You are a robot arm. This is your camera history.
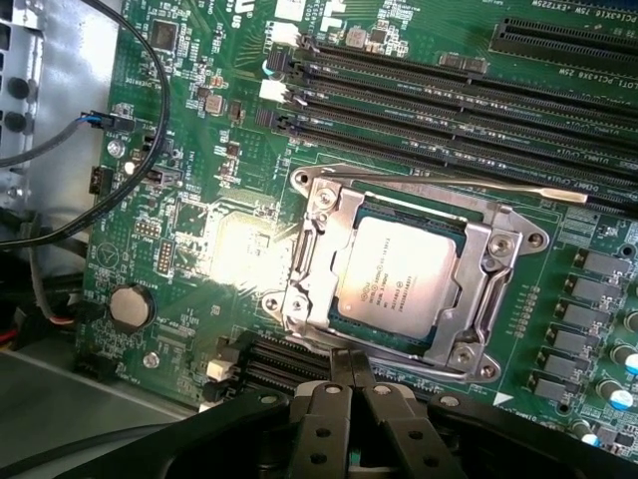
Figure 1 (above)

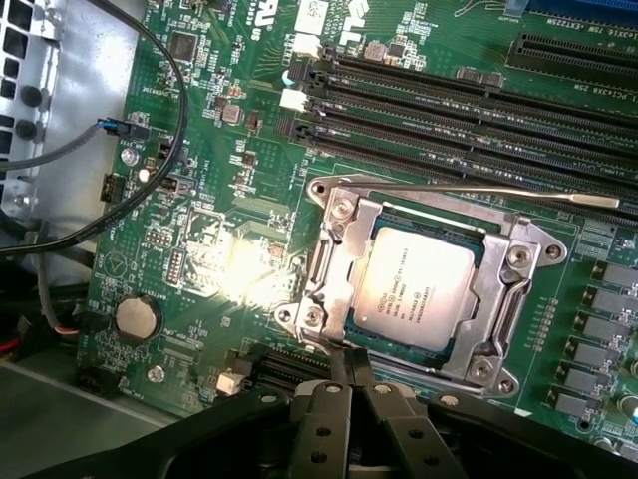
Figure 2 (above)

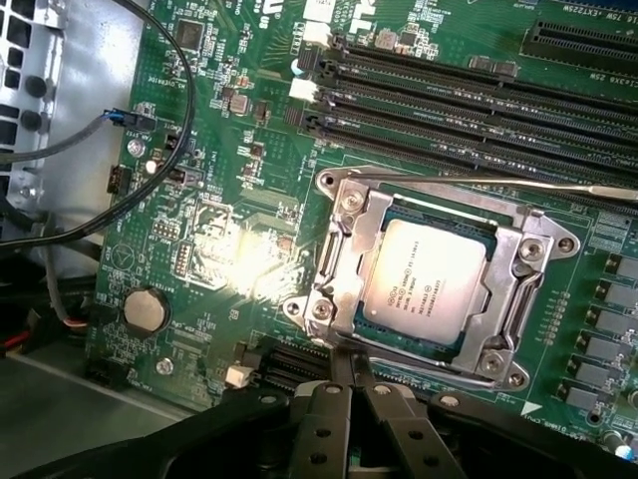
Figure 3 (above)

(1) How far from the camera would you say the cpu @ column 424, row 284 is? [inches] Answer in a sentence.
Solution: The image puts the cpu @ column 424, row 284 at a depth of 5.9 inches.
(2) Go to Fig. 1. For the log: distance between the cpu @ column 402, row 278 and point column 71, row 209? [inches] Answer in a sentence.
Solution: The distance from the cpu @ column 402, row 278 to point column 71, row 209 is 6.8 inches.
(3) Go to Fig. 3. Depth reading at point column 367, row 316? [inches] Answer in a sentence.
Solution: Point column 367, row 316 is at a depth of 6.2 inches.
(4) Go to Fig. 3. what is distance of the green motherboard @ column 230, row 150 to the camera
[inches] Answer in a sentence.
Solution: The camera sees the green motherboard @ column 230, row 150 at a depth of 6.6 inches.
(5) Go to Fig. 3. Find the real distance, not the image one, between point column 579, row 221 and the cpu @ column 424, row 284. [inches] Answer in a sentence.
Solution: distance from point column 579, row 221 to the cpu @ column 424, row 284 is roughly 2.4 inches
